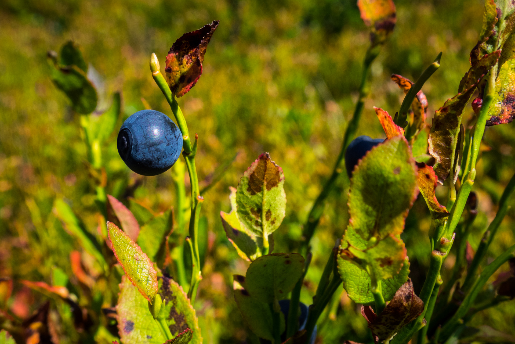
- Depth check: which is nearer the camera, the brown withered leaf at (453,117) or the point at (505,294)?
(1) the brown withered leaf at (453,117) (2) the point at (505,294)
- (1) the brown withered leaf at (453,117)
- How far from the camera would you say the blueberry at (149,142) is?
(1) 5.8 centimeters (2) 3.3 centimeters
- (1) 5.8 centimeters
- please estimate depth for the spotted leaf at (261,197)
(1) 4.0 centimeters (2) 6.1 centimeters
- (2) 6.1 centimeters
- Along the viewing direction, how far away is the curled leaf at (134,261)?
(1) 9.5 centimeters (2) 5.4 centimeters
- (2) 5.4 centimeters
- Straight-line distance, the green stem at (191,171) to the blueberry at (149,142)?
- 0.6 centimeters
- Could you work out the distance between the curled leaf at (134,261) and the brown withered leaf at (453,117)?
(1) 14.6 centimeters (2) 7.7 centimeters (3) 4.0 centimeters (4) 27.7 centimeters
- (3) 4.0 centimeters
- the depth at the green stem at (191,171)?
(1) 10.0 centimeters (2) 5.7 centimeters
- (2) 5.7 centimeters
